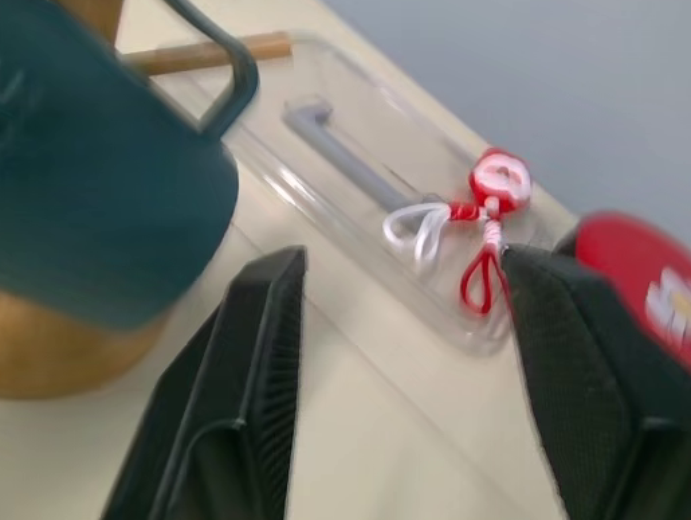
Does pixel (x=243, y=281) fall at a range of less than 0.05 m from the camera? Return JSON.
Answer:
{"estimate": false}
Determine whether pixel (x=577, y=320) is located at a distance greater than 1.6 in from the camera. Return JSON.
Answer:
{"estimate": true}
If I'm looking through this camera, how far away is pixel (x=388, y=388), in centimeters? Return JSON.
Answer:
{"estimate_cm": 31.7}
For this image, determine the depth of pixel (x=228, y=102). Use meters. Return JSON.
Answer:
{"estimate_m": 0.181}
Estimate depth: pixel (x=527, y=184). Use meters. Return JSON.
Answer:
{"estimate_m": 0.465}
